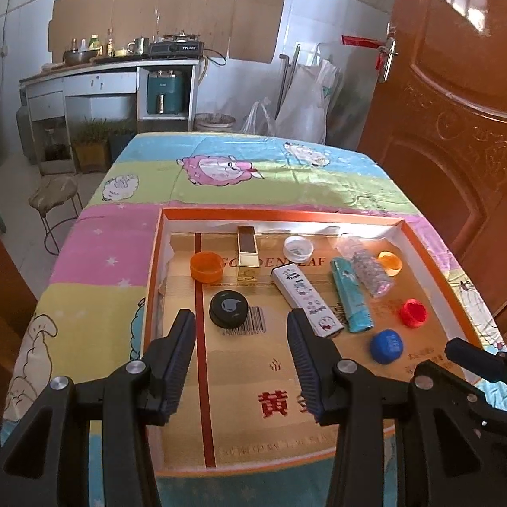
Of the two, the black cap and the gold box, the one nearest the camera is the black cap.
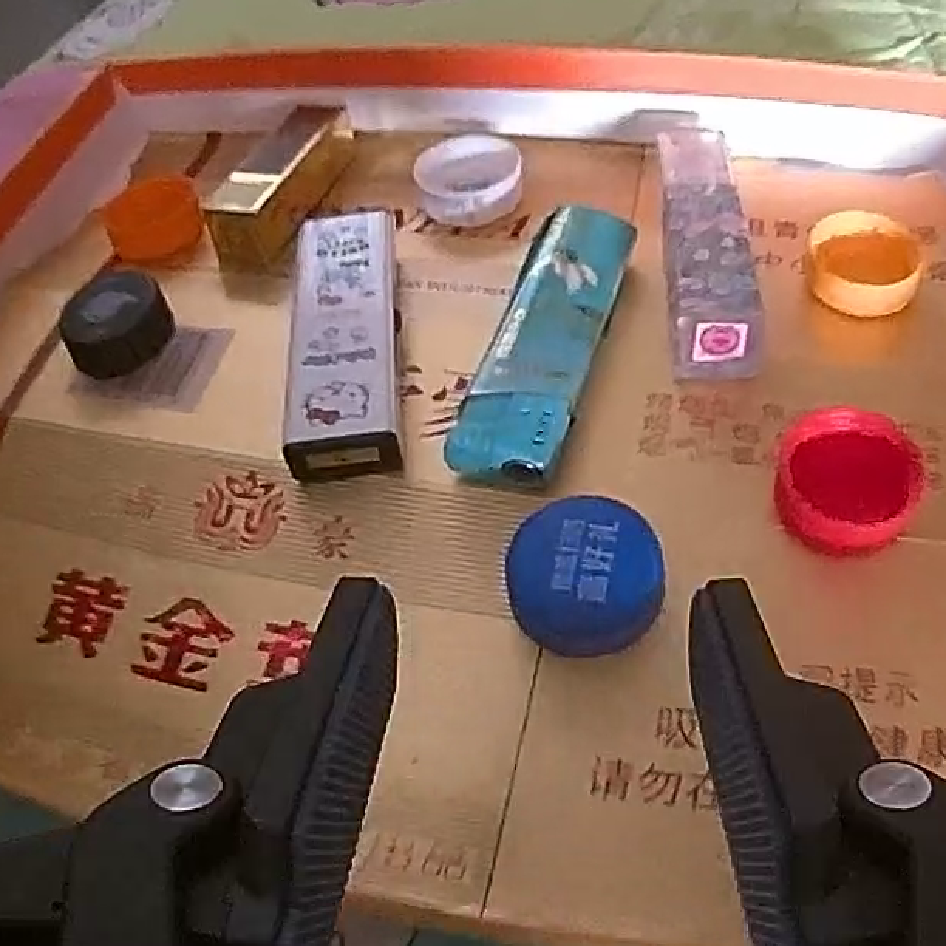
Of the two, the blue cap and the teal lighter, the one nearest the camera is the blue cap.
